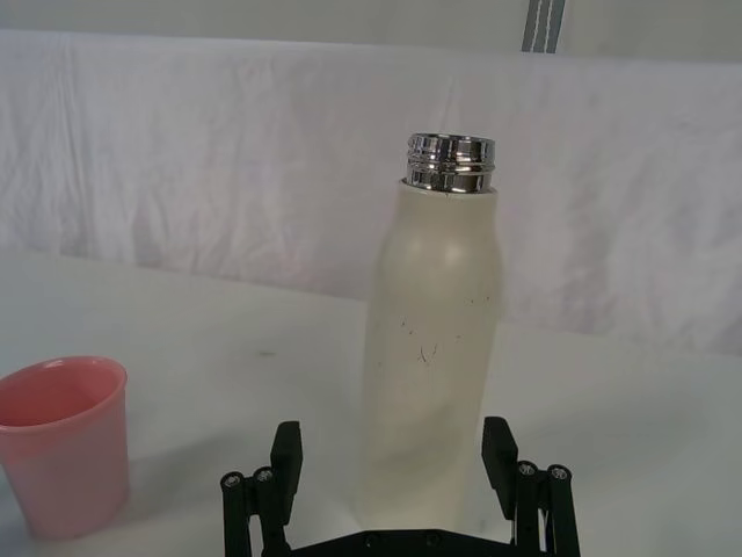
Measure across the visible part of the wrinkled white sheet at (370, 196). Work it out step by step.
Real span: about 30.8 cm
Opposite edges: (366, 290), (378, 48)
Span in the image = sqrt((378 - 366)^2 + (290 - 48)^2) = 242 px
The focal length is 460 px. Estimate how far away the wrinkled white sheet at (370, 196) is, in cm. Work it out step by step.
Depth = focal length * real span / span in the image = 460 * 30.8 / 242 = 58.5 cm
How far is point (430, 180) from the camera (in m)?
0.20
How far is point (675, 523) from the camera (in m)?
0.29
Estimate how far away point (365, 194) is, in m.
0.60
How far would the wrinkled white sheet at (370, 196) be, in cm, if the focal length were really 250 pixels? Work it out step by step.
Depth = focal length * real span / span in the image = 250 * 30.8 / 242 = 31.8 cm
